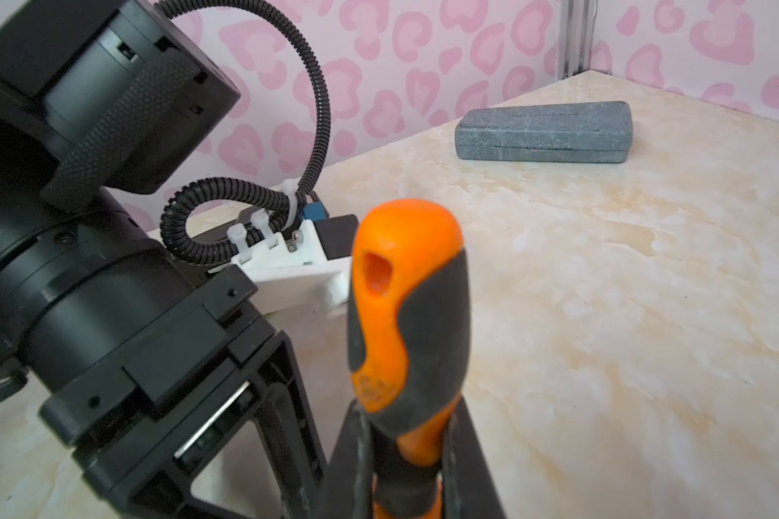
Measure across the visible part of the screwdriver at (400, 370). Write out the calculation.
Actual size ≈ 2.0 cm
Edges: (350, 370), (465, 370)
Apparent size = 465 − 350 = 115 px
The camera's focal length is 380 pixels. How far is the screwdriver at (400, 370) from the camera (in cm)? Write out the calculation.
Distance = focal length × actual size / apparent size = 380 × 2.0 / 115 = 6.6 cm
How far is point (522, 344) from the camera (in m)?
0.222
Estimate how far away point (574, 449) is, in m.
0.178
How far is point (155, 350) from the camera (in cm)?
11.8
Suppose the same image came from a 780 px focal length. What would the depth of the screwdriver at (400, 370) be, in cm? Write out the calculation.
Distance = focal length × actual size / apparent size = 780 × 2.0 / 115 = 13.6 cm
